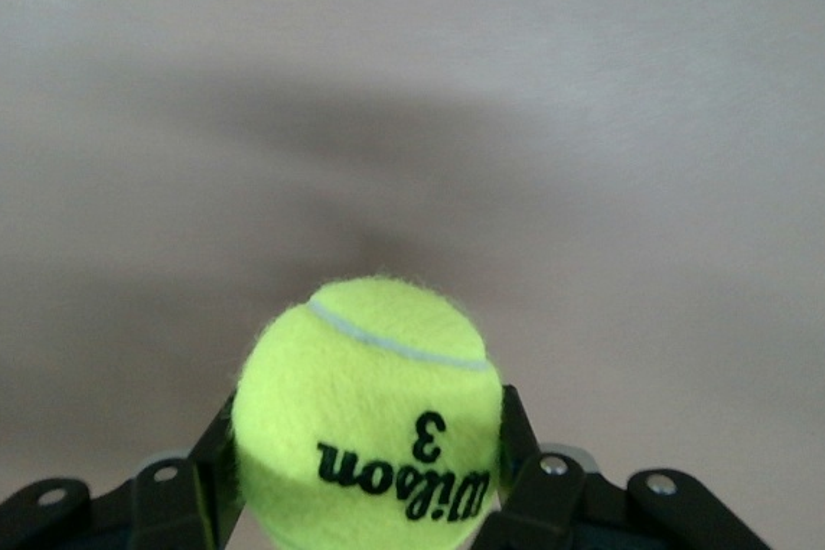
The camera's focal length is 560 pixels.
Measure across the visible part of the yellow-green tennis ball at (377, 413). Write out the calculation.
Real size: about 6.2 cm
Endpoints: (232, 413), (499, 413)
Size in pixels = 499 - 232 = 267 px
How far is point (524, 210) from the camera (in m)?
0.30
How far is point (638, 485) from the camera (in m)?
0.11
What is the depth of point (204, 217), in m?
0.32
